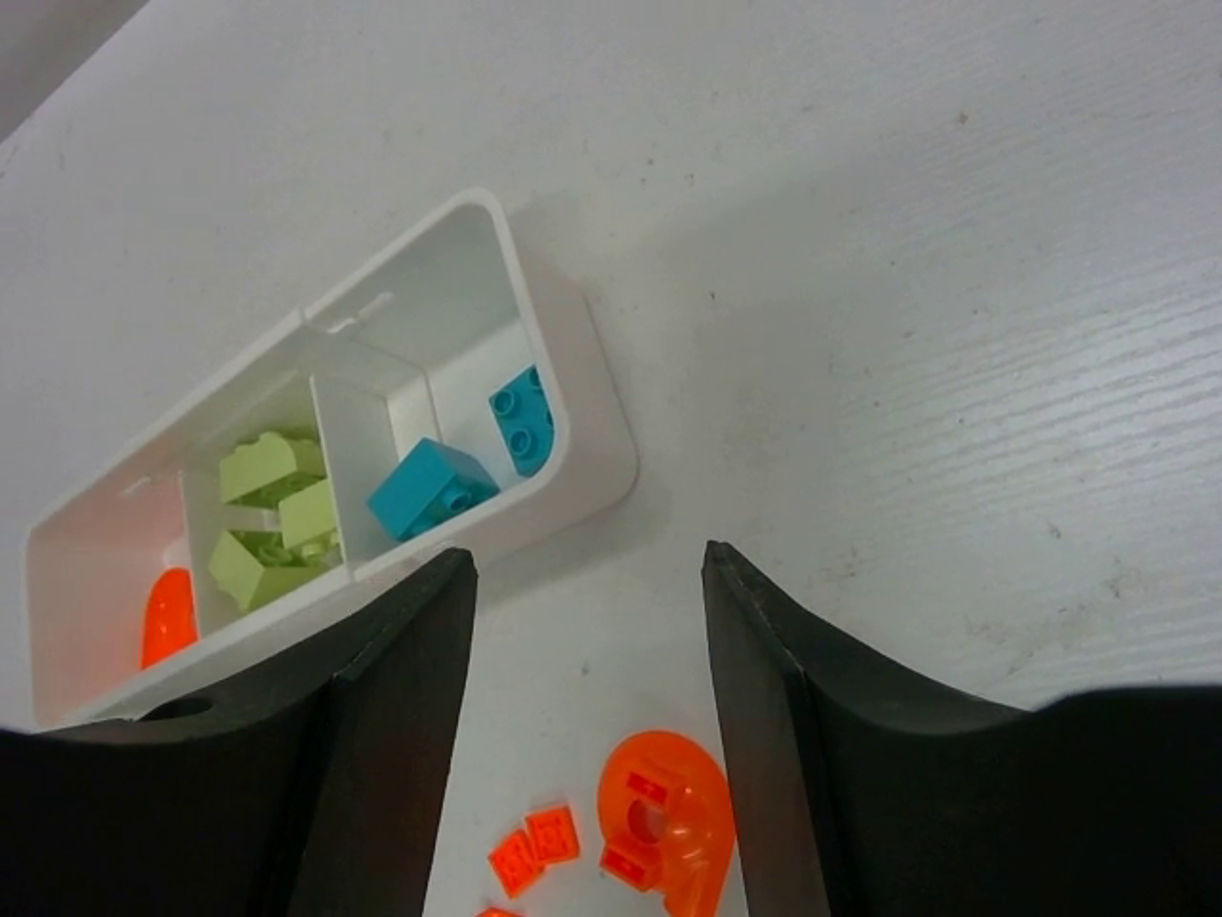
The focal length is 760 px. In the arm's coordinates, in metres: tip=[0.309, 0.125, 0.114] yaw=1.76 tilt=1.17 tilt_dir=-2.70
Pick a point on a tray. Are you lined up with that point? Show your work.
Tray: at (596, 451)
Where the gripper would land if lowered vertically: (758, 586)
Gap right in the picture ≈ -0.029 m
Gap up in the picture ≈ 0.036 m
Picture right, in the arm's axes = (cos(yaw), sin(yaw)) = (cos(1.76), sin(1.76)) = (-0.188, 0.982)
Picture up, in the arm's axes = (-sin(yaw), cos(yaw)) = (-0.982, -0.188)
Move = gap right × picture right + gap up × picture up = -0.029 × (-0.188, 0.982) + 0.036 × (-0.982, -0.188) = (-0.030, -0.035) m
Goal = tip + move = (0.309, 0.125) + (-0.030, -0.035) = (0.279, 0.090) m
Length of the move = √((-0.030)² + (-0.035)²) = 0.046 m
Lined up (within 0.02 m)? 0.046 ≥ 0.02, so no
